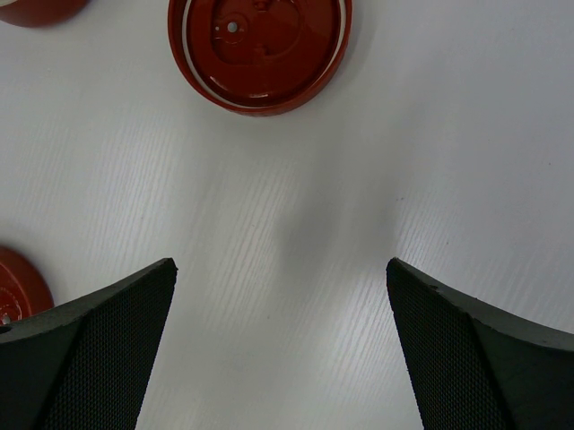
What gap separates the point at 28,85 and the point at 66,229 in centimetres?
11.4

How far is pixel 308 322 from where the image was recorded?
9.56 inches

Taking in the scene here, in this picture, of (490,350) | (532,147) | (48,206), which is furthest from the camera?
(48,206)

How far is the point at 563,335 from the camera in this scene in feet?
0.242

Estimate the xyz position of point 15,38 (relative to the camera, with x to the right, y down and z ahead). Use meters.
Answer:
(-0.205, -0.136, 0.263)

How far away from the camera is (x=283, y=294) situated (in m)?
0.244

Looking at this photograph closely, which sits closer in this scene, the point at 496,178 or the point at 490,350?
the point at 490,350

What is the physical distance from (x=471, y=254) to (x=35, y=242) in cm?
32.0

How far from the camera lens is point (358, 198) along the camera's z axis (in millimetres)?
231

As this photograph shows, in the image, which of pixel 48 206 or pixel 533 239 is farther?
pixel 48 206

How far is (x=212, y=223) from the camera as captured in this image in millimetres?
249

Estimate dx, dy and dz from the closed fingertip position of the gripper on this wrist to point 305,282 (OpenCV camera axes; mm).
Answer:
(16, 24, 92)

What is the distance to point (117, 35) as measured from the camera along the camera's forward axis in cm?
25.0

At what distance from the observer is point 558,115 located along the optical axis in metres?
0.208

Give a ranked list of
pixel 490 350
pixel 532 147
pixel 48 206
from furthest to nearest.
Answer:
pixel 48 206 > pixel 532 147 > pixel 490 350

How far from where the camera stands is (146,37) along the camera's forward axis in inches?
9.69

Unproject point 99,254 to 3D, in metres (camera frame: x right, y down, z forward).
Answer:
(-0.143, 0.028, 0.266)

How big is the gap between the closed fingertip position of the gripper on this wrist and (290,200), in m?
0.095

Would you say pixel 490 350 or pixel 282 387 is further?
pixel 282 387

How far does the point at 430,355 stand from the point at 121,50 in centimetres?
27.1

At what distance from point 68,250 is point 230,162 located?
0.148 metres

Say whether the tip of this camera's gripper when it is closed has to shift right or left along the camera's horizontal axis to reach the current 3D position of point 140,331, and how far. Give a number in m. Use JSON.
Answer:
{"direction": "left", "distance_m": 0.044}

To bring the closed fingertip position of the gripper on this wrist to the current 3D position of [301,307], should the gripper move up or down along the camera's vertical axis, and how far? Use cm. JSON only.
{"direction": "down", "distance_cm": 4.2}

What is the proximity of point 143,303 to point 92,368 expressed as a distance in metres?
0.032

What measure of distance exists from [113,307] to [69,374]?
2.2 cm

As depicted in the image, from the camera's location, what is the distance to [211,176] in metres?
0.246

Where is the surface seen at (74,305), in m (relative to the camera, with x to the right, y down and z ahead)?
(-0.058, 0.024, 0.095)
